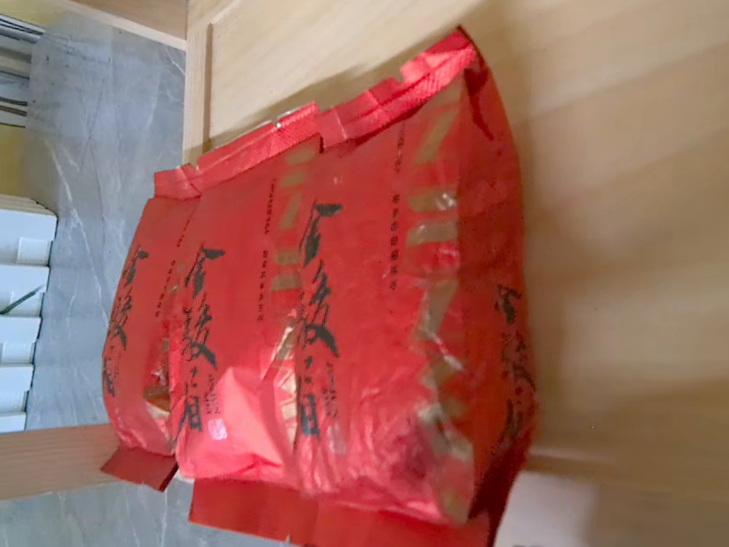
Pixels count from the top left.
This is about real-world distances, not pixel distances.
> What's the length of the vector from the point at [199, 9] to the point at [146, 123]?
11.7 cm
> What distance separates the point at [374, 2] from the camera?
16.8 cm
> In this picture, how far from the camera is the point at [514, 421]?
11.0 cm
